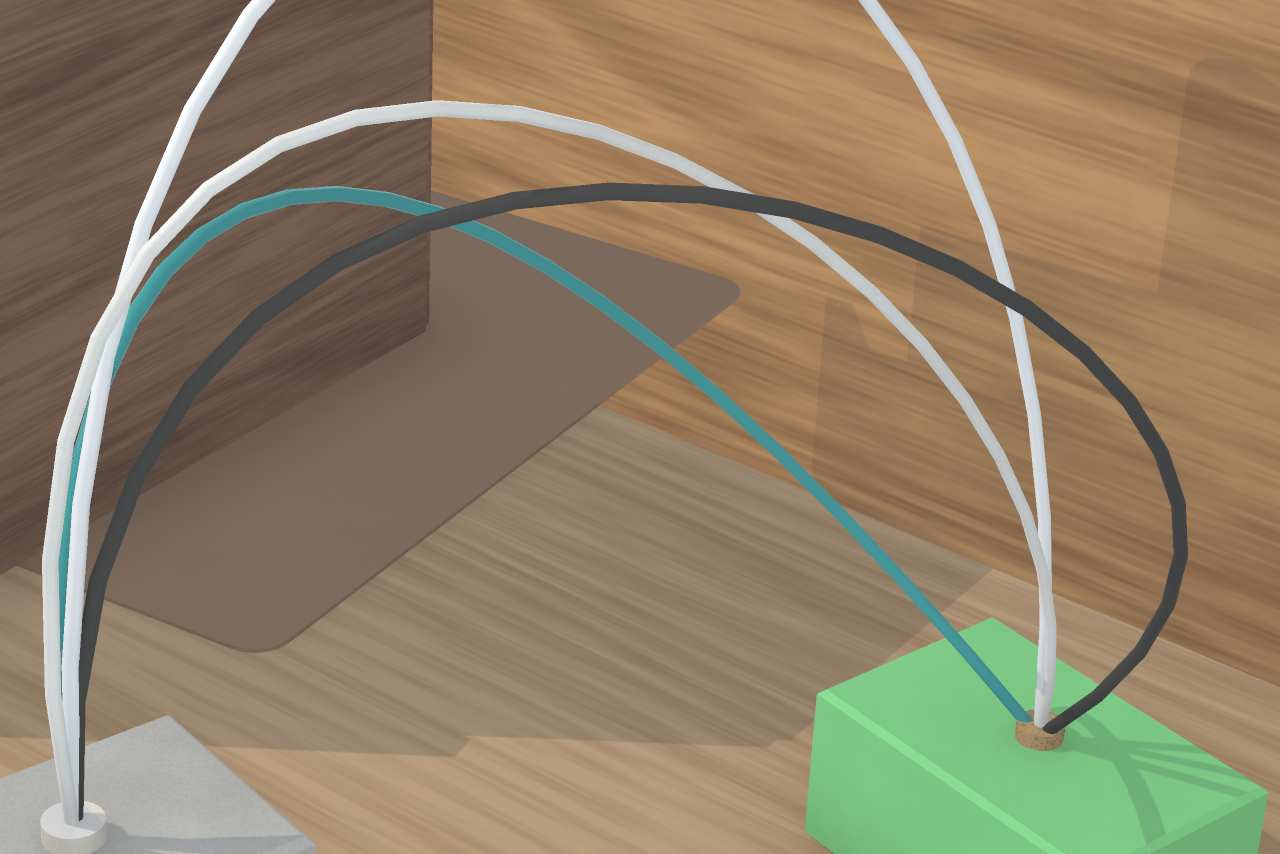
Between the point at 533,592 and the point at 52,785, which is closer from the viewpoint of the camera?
the point at 52,785

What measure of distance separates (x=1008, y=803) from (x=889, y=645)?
178 millimetres

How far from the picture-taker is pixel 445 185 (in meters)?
1.715

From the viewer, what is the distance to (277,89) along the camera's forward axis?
1.118 meters

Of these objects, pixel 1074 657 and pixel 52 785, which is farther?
pixel 1074 657

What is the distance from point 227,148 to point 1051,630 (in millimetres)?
380

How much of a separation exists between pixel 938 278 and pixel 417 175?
39.4 centimetres

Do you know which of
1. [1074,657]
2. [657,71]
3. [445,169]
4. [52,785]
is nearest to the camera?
[52,785]

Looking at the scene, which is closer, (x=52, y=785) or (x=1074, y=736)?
(x=52, y=785)

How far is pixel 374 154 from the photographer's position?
1.181m

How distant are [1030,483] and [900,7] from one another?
24.8cm

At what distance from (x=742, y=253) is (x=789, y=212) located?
3.021ft

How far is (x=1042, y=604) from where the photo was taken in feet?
2.888

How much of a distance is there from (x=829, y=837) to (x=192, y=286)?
12.84 inches

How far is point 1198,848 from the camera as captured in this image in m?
0.891

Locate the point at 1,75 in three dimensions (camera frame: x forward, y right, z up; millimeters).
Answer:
(996, -207, 114)

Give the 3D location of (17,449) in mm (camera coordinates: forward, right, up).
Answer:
(1061, -215, -8)

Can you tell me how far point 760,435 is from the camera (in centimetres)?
88.6

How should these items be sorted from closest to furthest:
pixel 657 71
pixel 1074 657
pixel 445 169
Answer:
pixel 1074 657 < pixel 657 71 < pixel 445 169

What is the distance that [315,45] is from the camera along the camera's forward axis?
44.45 inches

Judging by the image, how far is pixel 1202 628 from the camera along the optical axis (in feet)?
4.928

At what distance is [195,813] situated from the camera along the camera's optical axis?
0.697m

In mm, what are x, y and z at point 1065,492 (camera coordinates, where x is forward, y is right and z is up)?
(1524, 211, -33)
